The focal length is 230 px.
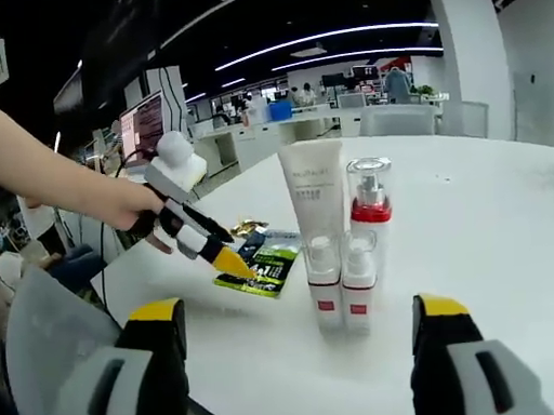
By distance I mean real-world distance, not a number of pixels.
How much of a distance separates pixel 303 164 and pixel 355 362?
0.200m

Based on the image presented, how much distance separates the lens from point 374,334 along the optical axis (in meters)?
0.197

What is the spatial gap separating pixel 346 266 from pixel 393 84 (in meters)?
4.042

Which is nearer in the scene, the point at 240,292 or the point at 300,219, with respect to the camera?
the point at 300,219

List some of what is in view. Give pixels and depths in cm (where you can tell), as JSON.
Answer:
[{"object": "clear pump bottle", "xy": [370, 200]}, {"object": "tall white squeeze tube", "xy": [313, 197], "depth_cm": 20.9}, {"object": "dark packet", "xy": [260, 263], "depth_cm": 35.4}]

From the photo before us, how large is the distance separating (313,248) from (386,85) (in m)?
4.122

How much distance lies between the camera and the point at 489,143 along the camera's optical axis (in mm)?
623

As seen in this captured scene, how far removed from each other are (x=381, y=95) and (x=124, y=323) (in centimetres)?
456.0

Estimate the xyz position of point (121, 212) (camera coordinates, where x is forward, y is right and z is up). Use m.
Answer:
(0.236, -0.195, -0.008)

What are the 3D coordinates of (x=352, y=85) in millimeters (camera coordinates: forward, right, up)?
(4070, 1525, 2546)

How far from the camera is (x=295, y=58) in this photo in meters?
4.737

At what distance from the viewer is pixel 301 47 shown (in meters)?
4.327

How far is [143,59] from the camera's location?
0.392 meters

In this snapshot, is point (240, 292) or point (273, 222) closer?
point (240, 292)

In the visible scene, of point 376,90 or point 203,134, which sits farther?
point 376,90

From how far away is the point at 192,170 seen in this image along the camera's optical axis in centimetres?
26.3

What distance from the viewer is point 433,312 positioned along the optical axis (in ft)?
0.245

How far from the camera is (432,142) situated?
2.502 feet
